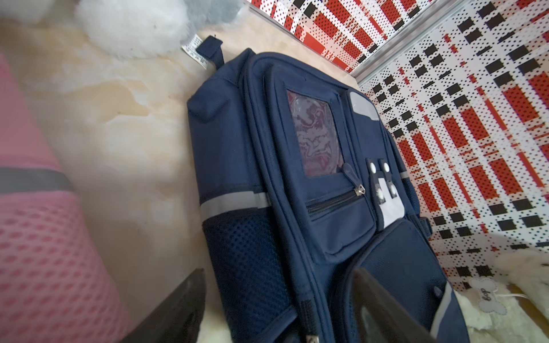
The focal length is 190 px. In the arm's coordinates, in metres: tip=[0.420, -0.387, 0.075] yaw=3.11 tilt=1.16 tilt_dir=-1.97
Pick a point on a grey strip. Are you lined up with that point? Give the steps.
Grey strip: at (231, 201)
Going straight down, the gripper lands at: (245, 281)
Gap right in the image ≈ -0.016 m
Gap up in the image ≈ 0.042 m
Image right, in the arm's axes = (cos(yaw), sin(yaw)) = (cos(3.11), sin(3.11)) = (-1.000, 0.032)
Image up, in the arm's axes = (-sin(yaw), cos(yaw)) = (-0.032, -1.000)
Move = gap right × image right + gap up × image up = -0.016 × (-1.000, 0.032) + 0.042 × (-0.032, -1.000) = (0.015, -0.043) m
Goal = tip + move = (0.420, -0.387) + (0.015, -0.043) = (0.435, -0.430) m
Length of the move = √(0.015² + (-0.043)²) = 0.046 m
Lined up (within 0.02 m)? 0.046 ≥ 0.02, so no
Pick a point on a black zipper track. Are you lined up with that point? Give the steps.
Black zipper track: at (332, 204)
Going straight down, the gripper lands at: (245, 281)
Gap right in the image ≈ 0.078 m
Gap up in the image ≈ 0.060 m
Image right, in the arm's axes = (cos(yaw), sin(yaw)) = (cos(3.11), sin(3.11)) = (-1.000, 0.032)
Image up, in the arm's axes = (-sin(yaw), cos(yaw)) = (-0.032, -1.000)
Move = gap right × image right + gap up × image up = 0.078 × (-1.000, 0.032) + 0.060 × (-0.032, -1.000) = (-0.080, -0.058) m
Goal = tip + move = (0.420, -0.387) + (-0.080, -0.058) = (0.340, -0.445) m
Length of the move = √((-0.080)² + (-0.058)²) = 0.099 m
Lined up (within 0.02 m)? 0.099 ≥ 0.02, so no
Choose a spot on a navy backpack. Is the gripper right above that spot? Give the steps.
Navy backpack: at (309, 204)
Going straight down, the gripper lands at: (245, 281)
Gap right in the image ≈ 0.043 m
Gap up in the image ≈ 0.050 m
Image right, in the arm's axes = (cos(yaw), sin(yaw)) = (cos(3.11), sin(3.11)) = (-1.000, 0.032)
Image up, in the arm's axes = (-sin(yaw), cos(yaw)) = (-0.032, -1.000)
Move = gap right × image right + gap up × image up = 0.043 × (-1.000, 0.032) + 0.050 × (-0.032, -1.000) = (-0.045, -0.049) m
Goal = tip + move = (0.420, -0.387) + (-0.045, -0.049) = (0.375, -0.436) m
Length of the move = √((-0.045)² + (-0.049)²) = 0.067 m
Lined up (within 0.02 m)? 0.067 ≥ 0.02, so no
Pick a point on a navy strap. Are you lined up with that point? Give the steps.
Navy strap: at (208, 49)
Going straight down, the gripper lands at: (245, 281)
Gap right in the image ≈ -0.053 m
Gap up in the image ≈ 0.189 m
Image right, in the arm's axes = (cos(yaw), sin(yaw)) = (cos(3.11), sin(3.11)) = (-1.000, 0.032)
Image up, in the arm's axes = (-sin(yaw), cos(yaw)) = (-0.032, -1.000)
Move = gap right × image right + gap up × image up = -0.053 × (-1.000, 0.032) + 0.189 × (-0.032, -1.000) = (0.047, -0.191) m
Goal = tip + move = (0.420, -0.387) + (0.047, -0.191) = (0.467, -0.578) m
Length of the move = √(0.047² + (-0.191)²) = 0.197 m
Lined up (within 0.02 m)? 0.197 ≥ 0.02, so no
